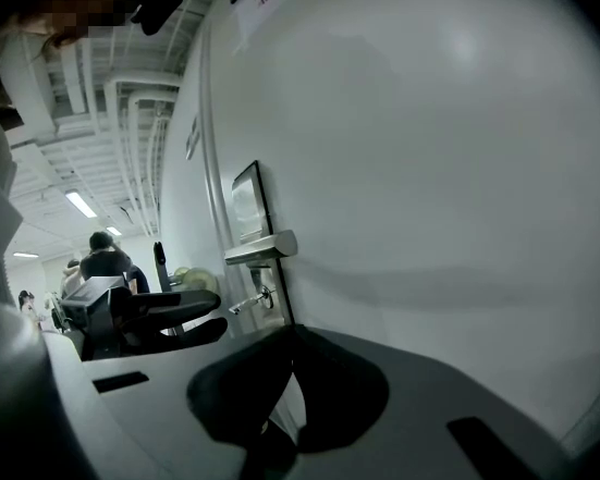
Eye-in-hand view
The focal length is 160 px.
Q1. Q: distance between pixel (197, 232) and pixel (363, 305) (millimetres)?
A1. ~668 mm

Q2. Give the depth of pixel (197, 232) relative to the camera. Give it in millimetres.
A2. ~606 mm

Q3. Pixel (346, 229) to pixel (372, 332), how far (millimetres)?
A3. ~108 mm

